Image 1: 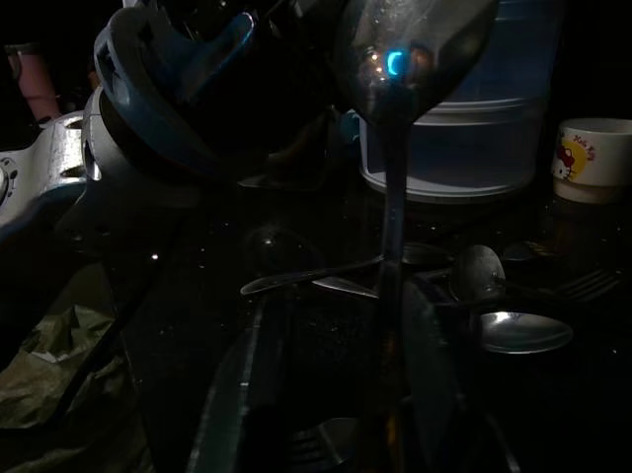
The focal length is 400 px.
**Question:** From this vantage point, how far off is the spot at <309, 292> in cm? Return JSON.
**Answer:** {"value_cm": 31.7}

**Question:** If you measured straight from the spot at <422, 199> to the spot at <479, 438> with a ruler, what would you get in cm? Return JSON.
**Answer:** {"value_cm": 43.5}

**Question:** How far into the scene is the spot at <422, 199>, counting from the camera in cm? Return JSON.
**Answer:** {"value_cm": 48.0}

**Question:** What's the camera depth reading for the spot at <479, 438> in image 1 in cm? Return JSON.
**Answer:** {"value_cm": 6.3}

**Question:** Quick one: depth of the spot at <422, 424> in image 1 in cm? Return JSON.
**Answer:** {"value_cm": 7.8}

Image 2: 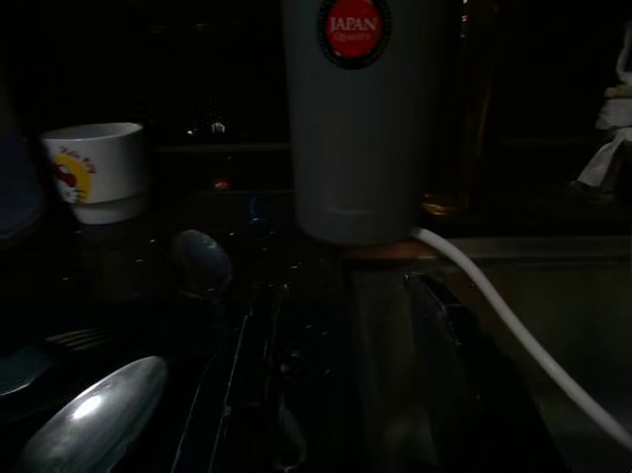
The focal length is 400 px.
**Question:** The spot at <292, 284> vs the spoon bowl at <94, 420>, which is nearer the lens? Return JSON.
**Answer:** {"value": "spoon bowl at <94, 420>"}

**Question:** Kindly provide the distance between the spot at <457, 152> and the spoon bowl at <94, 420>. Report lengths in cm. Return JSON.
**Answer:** {"value_cm": 31.5}

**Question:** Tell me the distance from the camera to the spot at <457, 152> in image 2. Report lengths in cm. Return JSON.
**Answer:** {"value_cm": 34.4}

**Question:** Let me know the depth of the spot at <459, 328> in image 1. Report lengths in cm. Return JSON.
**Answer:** {"value_cm": 8.1}

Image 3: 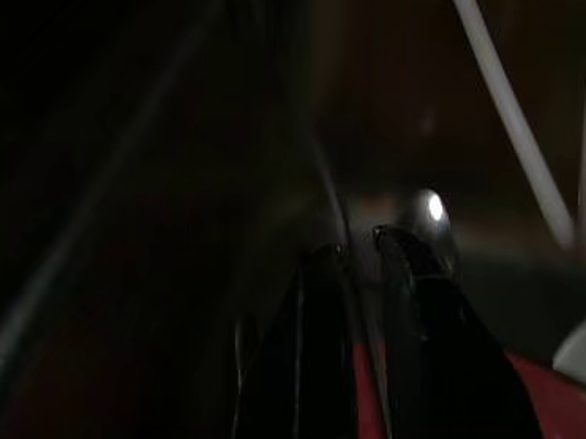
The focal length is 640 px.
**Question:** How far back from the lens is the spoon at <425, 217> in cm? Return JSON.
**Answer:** {"value_cm": 39.9}

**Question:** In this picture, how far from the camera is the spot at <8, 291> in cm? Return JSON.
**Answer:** {"value_cm": 14.8}

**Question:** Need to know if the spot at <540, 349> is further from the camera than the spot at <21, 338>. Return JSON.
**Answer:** {"value": true}

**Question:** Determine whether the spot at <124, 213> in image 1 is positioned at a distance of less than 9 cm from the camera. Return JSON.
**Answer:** {"value": false}

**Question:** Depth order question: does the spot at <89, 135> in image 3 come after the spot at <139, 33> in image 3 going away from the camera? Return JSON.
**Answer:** {"value": false}

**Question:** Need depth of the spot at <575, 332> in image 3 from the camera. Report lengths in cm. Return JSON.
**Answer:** {"value_cm": 33.6}

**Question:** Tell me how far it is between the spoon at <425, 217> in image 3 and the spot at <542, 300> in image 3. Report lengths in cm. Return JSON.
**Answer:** {"value_cm": 8.5}

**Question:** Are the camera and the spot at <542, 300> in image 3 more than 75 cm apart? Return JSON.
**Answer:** {"value": false}

